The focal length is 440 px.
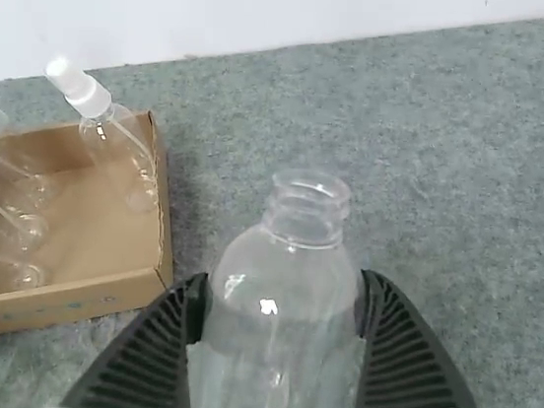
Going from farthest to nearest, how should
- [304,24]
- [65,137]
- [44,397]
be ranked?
[304,24], [65,137], [44,397]

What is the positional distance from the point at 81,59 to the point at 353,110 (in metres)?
0.30

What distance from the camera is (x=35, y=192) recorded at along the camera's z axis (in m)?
0.39

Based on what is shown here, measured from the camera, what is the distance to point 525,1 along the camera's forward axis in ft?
1.62

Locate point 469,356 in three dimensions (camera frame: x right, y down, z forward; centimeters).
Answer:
(13.5, 10.4, 29.9)

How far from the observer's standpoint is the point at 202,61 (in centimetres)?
49.4

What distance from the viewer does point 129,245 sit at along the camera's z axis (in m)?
0.36

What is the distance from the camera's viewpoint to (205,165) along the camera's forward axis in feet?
1.34

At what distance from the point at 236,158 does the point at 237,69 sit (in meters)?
0.12

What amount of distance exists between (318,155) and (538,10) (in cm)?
33.8

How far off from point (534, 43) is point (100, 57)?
18.52 inches

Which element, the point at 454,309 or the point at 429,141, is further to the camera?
the point at 429,141

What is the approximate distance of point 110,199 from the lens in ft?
1.28

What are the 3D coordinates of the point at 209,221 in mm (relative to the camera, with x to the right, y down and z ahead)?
(-52, 14, 373)

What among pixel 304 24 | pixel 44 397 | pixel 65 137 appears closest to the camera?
pixel 44 397

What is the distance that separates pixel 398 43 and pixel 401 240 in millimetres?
252

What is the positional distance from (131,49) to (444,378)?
1.612ft

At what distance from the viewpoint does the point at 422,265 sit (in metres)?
0.34

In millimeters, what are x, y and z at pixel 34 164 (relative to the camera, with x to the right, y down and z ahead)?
(-206, -35, 398)

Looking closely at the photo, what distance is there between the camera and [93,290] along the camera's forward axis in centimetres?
30.3

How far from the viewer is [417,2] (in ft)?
1.60

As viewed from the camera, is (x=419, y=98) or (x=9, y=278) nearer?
(x=9, y=278)
